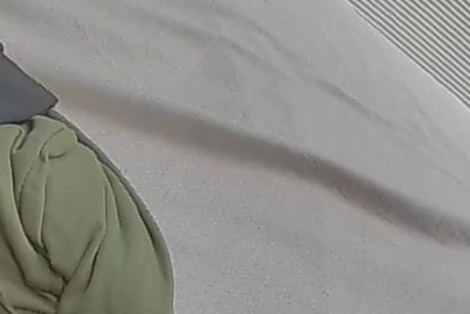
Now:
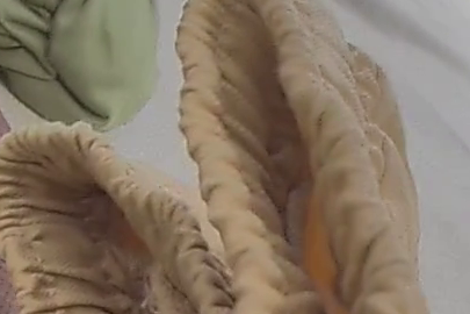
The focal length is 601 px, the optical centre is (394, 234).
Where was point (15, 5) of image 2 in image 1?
[20, 292]
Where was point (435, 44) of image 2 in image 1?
out of view
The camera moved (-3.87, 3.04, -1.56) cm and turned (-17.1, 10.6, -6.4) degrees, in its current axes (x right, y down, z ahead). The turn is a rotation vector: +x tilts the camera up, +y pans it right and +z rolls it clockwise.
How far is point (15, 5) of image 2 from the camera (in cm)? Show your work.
Same point in image 1: (20, 292)
Lens distortion: too large to triangulate
Depth: about 18.7 cm
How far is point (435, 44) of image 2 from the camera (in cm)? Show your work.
Same point in image 1: out of view, so can't triangulate
Depth: about 66.0 cm
